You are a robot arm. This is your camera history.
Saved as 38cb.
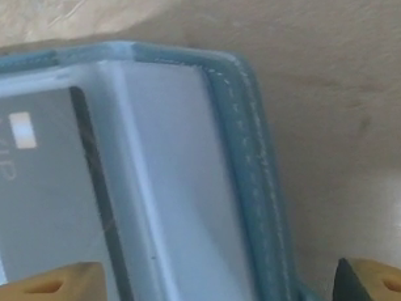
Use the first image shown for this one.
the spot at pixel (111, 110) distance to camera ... 14 cm
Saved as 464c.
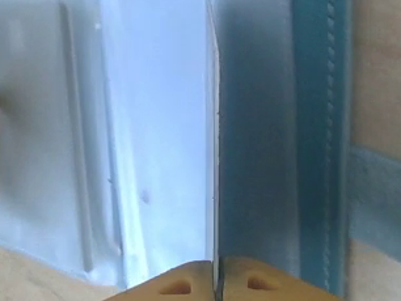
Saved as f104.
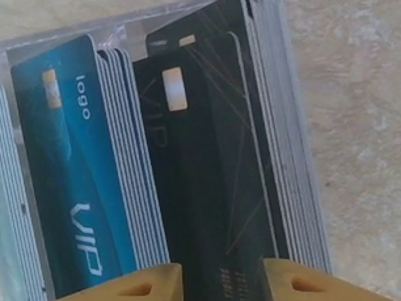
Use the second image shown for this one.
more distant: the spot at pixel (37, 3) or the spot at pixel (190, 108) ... The spot at pixel (37, 3)
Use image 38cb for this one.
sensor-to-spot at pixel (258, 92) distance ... 13 cm
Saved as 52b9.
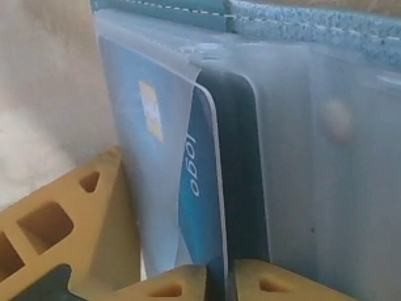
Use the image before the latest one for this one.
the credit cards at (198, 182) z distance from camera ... 13 cm
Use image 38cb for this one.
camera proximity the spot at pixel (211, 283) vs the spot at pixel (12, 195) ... The spot at pixel (211, 283)
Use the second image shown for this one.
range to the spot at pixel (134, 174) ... 16 cm
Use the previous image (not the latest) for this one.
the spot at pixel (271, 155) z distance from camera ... 11 cm
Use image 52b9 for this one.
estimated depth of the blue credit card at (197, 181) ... 10 cm
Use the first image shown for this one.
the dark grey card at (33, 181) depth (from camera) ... 16 cm
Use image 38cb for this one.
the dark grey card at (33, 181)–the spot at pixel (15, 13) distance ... 5 cm
